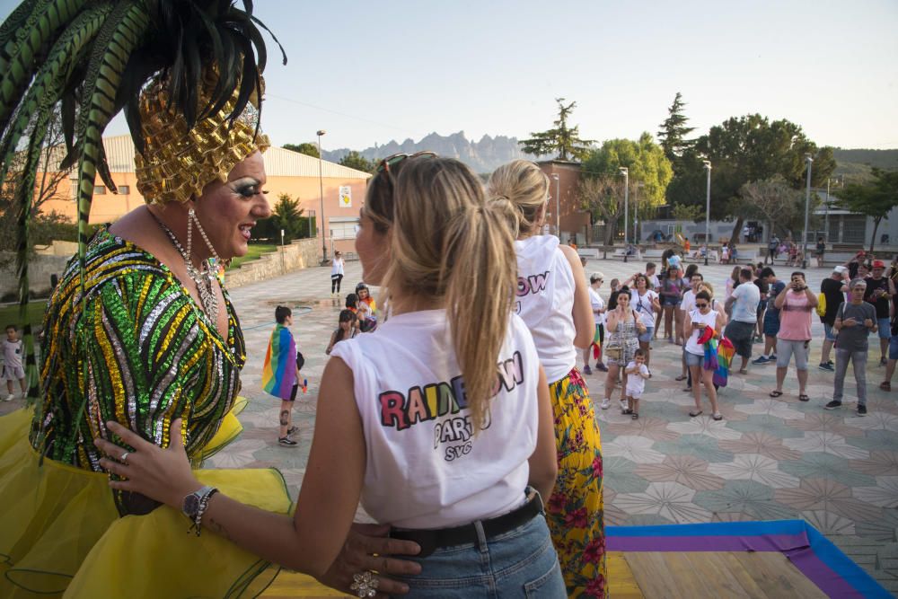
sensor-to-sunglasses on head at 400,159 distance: 1.3 meters
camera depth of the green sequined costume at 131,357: 1.3 meters
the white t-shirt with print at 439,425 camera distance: 1.2 meters
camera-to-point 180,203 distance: 1.5 meters
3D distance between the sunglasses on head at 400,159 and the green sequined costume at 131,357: 0.6 meters
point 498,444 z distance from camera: 1.3 meters
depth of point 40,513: 1.3 meters
